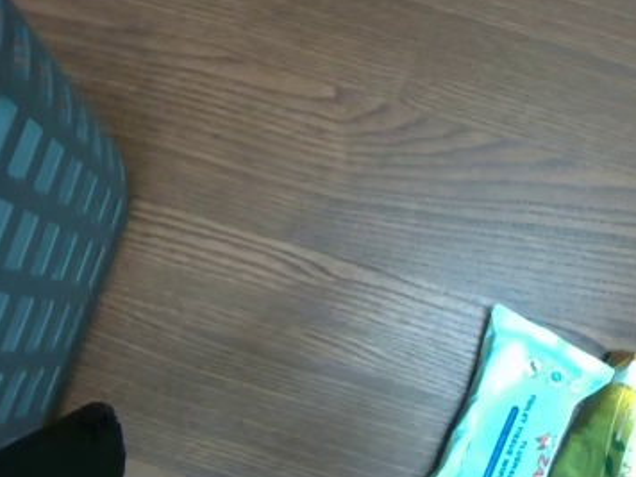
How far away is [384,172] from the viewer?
417 millimetres

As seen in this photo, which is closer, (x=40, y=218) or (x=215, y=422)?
(x=40, y=218)

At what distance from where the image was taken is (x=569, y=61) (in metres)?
0.424

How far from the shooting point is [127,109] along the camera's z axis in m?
0.441

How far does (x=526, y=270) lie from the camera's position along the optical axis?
394mm

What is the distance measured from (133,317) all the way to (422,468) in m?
0.216

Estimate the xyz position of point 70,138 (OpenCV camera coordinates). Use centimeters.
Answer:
(-11.8, -4.9, 30.5)

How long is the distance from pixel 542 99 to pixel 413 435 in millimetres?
262

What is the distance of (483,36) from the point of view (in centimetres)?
43.3

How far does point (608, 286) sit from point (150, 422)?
32.3 centimetres

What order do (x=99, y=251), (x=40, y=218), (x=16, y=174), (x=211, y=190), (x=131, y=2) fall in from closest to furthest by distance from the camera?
(x=16, y=174) → (x=40, y=218) → (x=99, y=251) → (x=211, y=190) → (x=131, y=2)

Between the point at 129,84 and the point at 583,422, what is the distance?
39.0cm

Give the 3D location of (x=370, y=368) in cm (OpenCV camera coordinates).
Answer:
(3.6, 8.8, 39.1)

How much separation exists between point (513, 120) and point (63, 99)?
0.960 ft

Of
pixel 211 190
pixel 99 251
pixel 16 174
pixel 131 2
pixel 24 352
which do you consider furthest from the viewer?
pixel 131 2

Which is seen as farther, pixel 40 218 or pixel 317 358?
pixel 317 358

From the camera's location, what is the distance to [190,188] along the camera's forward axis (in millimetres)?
426

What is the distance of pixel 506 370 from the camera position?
1.182 feet

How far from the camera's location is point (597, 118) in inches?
16.26

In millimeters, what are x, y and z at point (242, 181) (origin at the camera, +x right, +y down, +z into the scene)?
(-51, -40, 424)

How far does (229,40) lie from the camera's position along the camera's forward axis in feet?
1.467

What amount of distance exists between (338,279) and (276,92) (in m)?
0.146

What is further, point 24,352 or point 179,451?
point 179,451
